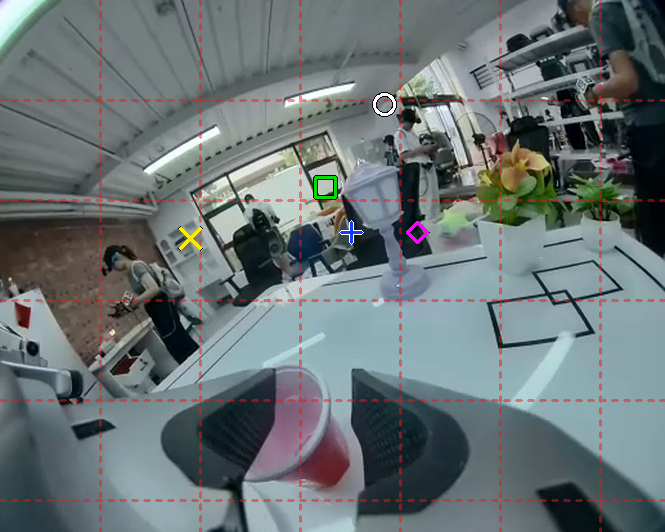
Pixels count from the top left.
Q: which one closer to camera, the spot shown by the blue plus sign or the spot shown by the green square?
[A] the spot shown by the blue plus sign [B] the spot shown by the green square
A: A
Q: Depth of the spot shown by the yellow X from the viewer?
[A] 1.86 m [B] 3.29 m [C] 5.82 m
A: B
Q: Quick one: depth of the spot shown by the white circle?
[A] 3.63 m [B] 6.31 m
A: A
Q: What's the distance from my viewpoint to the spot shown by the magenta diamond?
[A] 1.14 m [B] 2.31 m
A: A
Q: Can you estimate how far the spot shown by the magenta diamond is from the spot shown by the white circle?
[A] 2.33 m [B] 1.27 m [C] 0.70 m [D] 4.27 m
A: D
